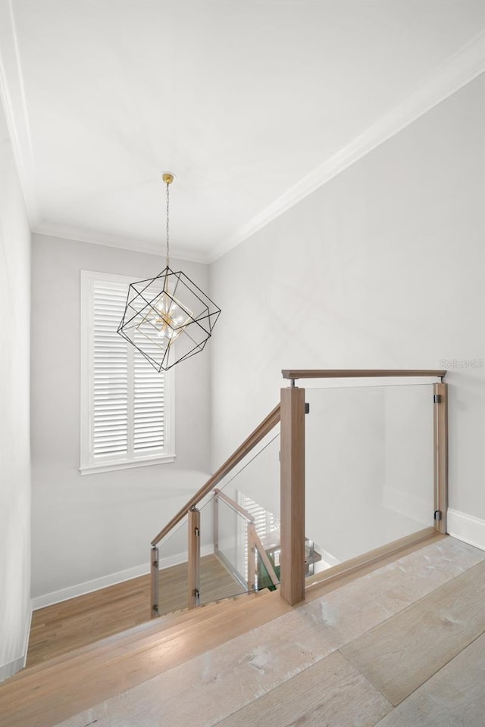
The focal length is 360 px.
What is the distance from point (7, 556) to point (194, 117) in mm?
2816

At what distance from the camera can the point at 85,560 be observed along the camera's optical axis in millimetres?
3770

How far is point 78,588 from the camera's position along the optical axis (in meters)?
3.71

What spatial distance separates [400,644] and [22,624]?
10.0 feet

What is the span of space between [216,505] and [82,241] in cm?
311

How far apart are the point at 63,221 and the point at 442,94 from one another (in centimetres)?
331

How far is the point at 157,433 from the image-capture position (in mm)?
4188

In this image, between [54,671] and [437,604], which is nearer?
[54,671]

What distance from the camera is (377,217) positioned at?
2.28m

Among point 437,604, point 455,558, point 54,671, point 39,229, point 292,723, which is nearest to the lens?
point 292,723

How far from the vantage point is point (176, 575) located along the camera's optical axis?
2.71m

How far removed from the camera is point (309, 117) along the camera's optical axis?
2135mm

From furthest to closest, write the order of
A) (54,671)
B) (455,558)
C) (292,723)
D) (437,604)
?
(455,558)
(437,604)
(54,671)
(292,723)

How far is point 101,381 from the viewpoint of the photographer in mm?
3865

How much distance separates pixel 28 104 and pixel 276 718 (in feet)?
9.64

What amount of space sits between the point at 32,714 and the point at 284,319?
2727 millimetres

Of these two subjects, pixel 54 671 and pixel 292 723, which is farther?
pixel 54 671

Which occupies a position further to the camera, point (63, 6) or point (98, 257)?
point (98, 257)

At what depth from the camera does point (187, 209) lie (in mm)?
3332

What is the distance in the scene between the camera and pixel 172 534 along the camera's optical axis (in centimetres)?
280

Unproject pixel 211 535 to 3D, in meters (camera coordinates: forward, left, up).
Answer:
(2.19, 0.19, -1.06)

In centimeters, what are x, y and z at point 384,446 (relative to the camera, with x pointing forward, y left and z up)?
(191, -77, -45)

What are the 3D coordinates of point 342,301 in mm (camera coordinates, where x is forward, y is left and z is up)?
(2545, -714, 442)
